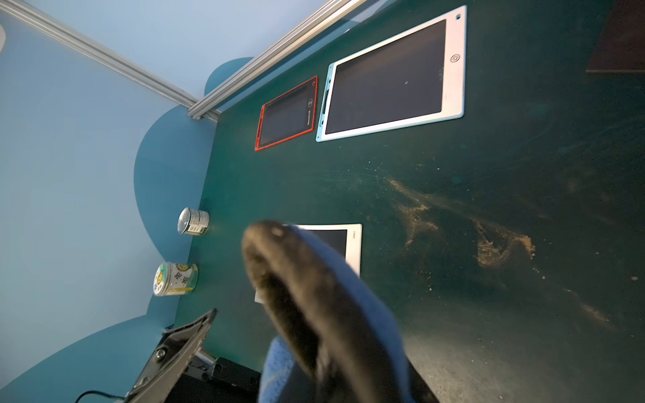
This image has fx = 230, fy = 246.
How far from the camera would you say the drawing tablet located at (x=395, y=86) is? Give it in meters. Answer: 0.413 meters
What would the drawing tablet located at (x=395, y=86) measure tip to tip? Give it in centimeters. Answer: 28.0 centimeters
